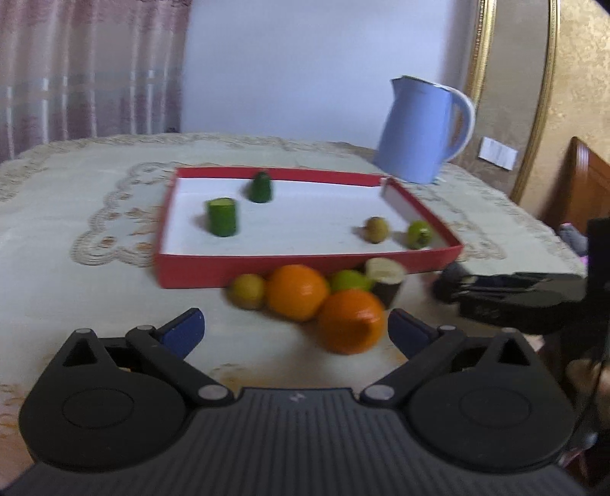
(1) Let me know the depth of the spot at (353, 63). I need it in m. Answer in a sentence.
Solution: From where the picture was taken, the spot at (353, 63) is about 0.966m away.
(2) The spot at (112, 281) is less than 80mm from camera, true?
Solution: no
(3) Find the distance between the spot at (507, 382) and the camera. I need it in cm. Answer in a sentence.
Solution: In this image, the depth of the spot at (507, 382) is roughly 5.2cm.
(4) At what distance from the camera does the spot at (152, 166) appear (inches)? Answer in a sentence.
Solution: The estimated depth of the spot at (152, 166) from the camera is 16.3in.
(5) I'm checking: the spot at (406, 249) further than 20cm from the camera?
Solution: yes
